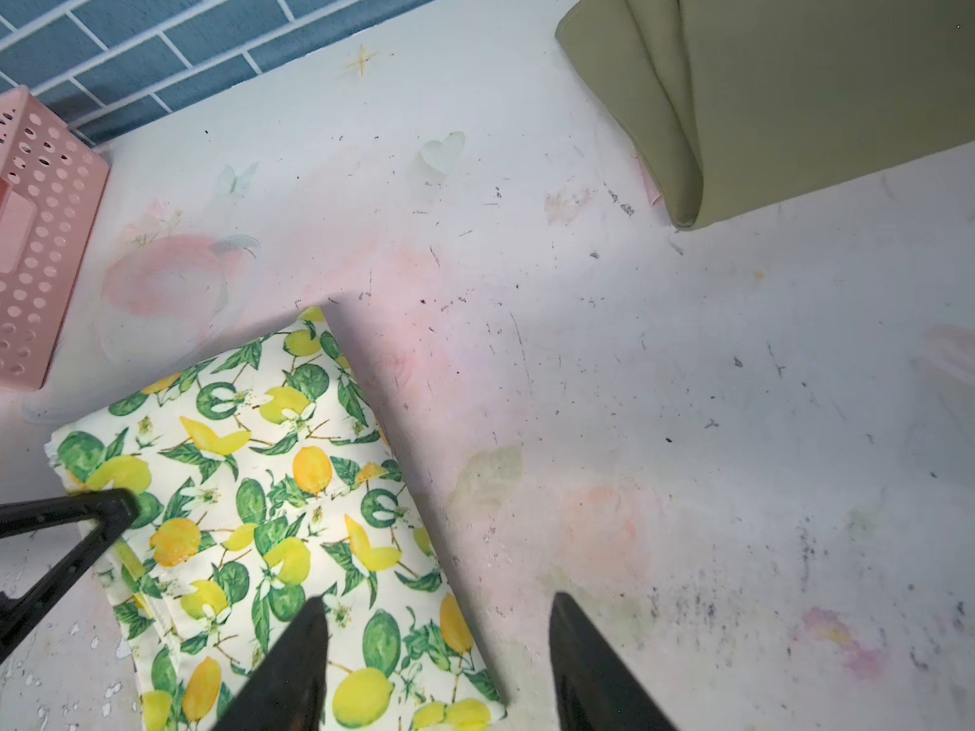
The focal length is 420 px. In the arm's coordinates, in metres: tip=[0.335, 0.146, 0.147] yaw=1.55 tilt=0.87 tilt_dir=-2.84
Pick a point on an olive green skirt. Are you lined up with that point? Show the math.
Olive green skirt: pixel (829, 99)
Going straight down, the gripper lands at: (519, 570)
Error right in the picture ≈ 0.152 m
Error up in the picture ≈ 0.178 m
Picture right, in the arm's axes = (cos(yaw), sin(yaw)) = (cos(1.55), sin(1.55)) = (0.021, 1.000)
Picture up, in the arm's axes = (-sin(yaw), cos(yaw)) = (-1.000, 0.021)
Move = error right × picture right + error up × picture up = 0.152 × (0.021, 1.000) + 0.178 × (-1.000, 0.021) = (-0.175, 0.156) m
Goal = tip + move = (0.335, 0.146) + (-0.175, 0.156) = (0.160, 0.302) m
Length of the move = √((-0.175)² + 0.156²) = 0.234 m
Lined up (within 0.02 m)? 0.234 ≥ 0.02, so no
